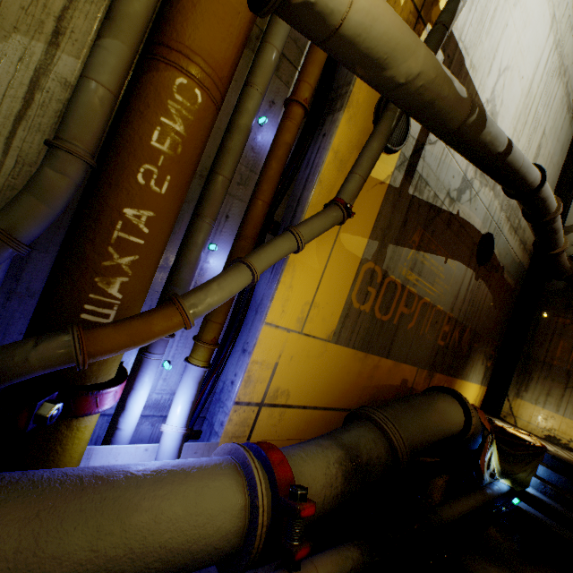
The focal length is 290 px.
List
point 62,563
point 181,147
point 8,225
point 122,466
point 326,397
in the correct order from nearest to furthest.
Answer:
point 62,563 → point 8,225 → point 122,466 → point 181,147 → point 326,397

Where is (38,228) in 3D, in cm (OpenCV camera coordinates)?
(-174, -41, 202)

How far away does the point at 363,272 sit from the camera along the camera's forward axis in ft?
15.0

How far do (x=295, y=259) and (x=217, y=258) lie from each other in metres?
0.98

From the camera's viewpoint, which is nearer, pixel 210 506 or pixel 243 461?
pixel 210 506

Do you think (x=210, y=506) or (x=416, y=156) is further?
(x=416, y=156)

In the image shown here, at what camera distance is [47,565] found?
152cm

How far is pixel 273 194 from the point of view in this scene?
3.41 m

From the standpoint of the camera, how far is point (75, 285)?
87.6 inches

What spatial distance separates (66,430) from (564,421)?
37.5ft

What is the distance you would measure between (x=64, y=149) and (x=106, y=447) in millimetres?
2623

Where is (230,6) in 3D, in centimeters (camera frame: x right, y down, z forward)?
(-48, -239, 245)

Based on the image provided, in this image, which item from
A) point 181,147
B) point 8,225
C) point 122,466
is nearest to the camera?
point 8,225

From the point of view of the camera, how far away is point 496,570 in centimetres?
374

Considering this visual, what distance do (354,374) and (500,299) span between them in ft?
21.0

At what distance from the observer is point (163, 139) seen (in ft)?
7.66

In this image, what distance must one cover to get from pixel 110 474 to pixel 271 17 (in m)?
4.45

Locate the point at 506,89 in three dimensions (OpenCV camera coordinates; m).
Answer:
(4.80, -4.30, 6.26)

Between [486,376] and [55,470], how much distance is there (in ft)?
35.6

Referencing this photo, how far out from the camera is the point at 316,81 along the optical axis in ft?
11.4

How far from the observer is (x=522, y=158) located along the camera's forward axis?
436 cm

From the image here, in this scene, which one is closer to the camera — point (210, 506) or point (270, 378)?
point (210, 506)

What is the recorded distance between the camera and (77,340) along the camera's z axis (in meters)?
1.87
